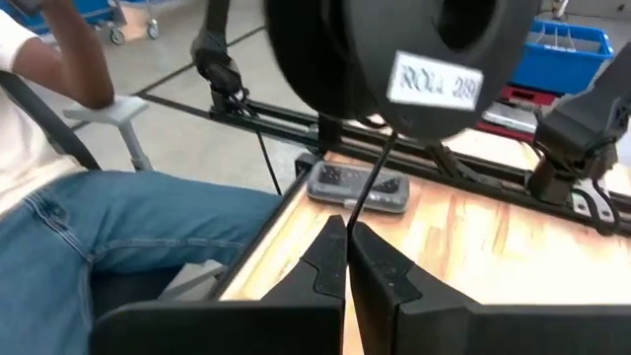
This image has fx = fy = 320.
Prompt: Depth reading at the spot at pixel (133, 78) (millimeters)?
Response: 2527

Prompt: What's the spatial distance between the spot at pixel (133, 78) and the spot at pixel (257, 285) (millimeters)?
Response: 2706

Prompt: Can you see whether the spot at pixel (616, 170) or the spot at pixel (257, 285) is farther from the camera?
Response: spot at pixel (616, 170)

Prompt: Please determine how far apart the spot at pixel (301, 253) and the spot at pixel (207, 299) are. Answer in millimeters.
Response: 131

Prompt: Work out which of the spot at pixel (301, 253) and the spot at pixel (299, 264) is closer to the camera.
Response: spot at pixel (299, 264)

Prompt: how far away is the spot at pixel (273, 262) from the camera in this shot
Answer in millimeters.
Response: 430

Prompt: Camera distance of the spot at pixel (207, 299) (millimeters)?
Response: 389

